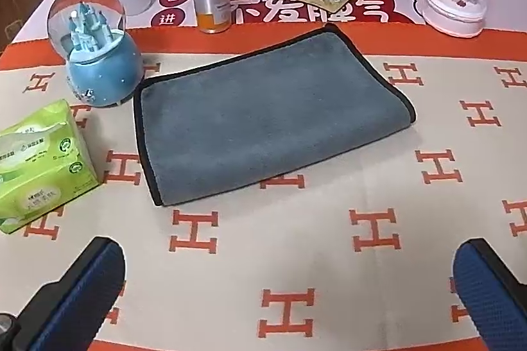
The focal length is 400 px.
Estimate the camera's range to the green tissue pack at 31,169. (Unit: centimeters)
It's roughly 34.0 centimeters from the lens.

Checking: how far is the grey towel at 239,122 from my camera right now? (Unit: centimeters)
It's roughly 44.1 centimeters from the lens.

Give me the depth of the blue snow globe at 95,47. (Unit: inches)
The camera is 16.9 inches from the blue snow globe at 95,47.

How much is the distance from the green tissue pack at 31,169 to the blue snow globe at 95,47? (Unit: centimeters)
About 16.7 centimeters, straight-line.

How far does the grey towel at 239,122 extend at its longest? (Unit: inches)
About 11.7 inches, I think.

